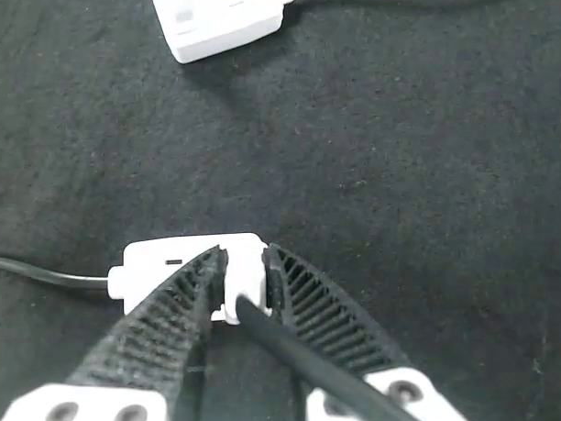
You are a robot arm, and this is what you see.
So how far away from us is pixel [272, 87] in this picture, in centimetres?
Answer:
I'd say 17.5cm.
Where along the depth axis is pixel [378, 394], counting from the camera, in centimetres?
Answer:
Roughly 7.4cm.
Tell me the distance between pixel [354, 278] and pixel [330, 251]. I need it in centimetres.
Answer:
My estimate is 1.3cm.
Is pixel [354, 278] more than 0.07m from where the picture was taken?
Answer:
yes
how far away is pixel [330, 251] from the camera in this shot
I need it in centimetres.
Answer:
About 16.2cm from the camera.
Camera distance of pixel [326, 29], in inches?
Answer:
The camera is 7.0in from pixel [326, 29].
